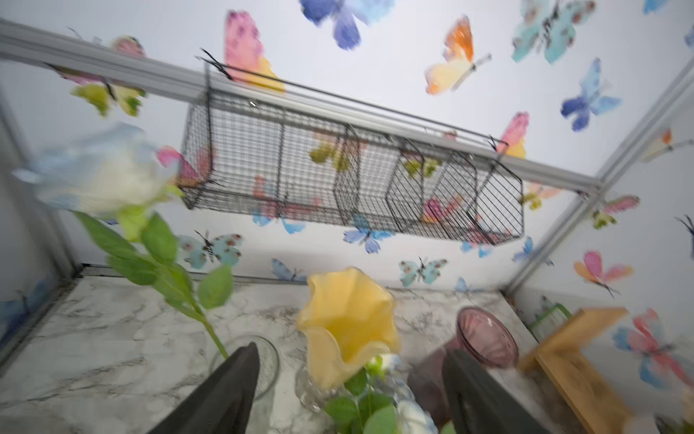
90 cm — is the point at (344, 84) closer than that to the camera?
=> yes
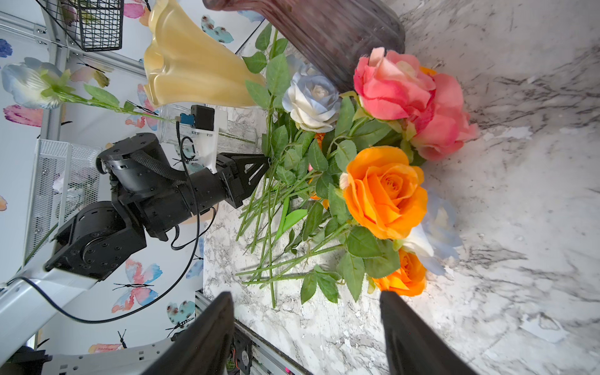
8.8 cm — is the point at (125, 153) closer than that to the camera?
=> no
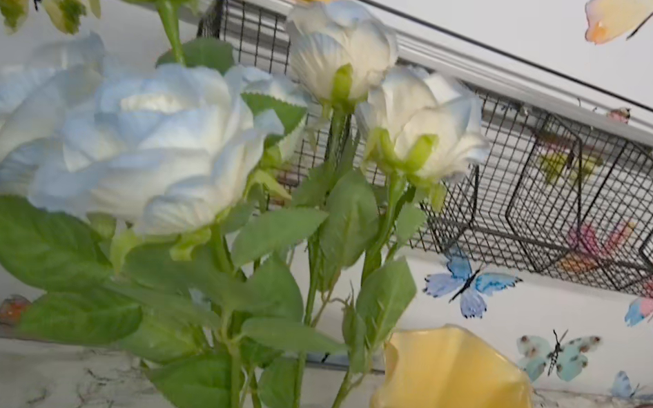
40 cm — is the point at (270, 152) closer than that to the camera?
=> yes
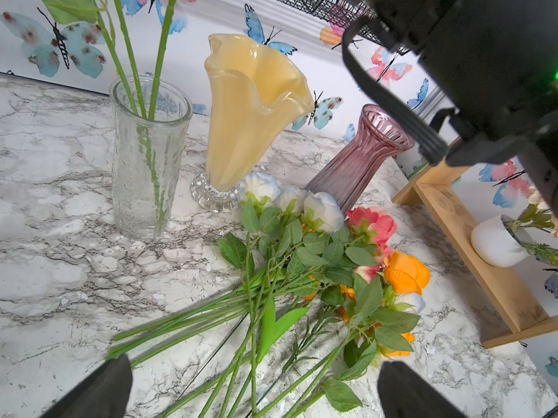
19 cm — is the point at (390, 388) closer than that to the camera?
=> yes
